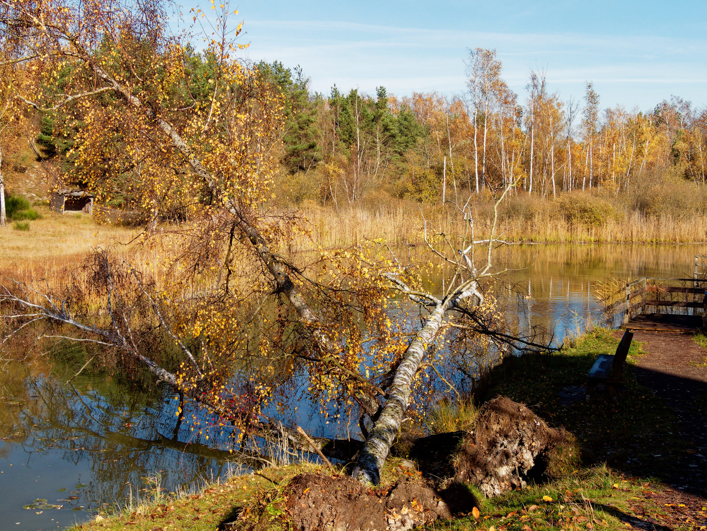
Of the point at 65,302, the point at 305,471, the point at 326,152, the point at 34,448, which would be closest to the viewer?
the point at 305,471

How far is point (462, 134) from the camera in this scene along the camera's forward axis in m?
53.5

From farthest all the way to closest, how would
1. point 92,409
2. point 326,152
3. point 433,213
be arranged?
1. point 326,152
2. point 433,213
3. point 92,409

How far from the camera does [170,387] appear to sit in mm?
10633

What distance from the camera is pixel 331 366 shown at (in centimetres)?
776

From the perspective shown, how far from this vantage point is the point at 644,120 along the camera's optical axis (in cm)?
5771

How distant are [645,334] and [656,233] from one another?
78.9 ft

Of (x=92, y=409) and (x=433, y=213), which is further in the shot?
(x=433, y=213)

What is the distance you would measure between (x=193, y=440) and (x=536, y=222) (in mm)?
29326

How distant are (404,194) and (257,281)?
3665 cm

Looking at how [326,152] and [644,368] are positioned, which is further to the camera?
[326,152]

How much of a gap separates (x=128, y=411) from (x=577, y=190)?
36.9 meters

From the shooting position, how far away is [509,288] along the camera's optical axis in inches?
699

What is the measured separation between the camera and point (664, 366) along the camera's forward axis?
9610 millimetres

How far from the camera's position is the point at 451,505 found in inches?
195

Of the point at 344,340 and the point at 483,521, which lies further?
the point at 344,340

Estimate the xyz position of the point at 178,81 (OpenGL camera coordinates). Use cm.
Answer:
(-319, 335, -1010)

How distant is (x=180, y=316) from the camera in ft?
28.6

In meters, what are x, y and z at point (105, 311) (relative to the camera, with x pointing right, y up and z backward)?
(-6.34, -1.18, -14.23)

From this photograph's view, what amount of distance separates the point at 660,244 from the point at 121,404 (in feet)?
105

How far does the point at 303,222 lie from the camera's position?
9.32 m

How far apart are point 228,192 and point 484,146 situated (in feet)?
106

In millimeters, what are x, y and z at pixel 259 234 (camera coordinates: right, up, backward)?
(-1440, 470, -8463)
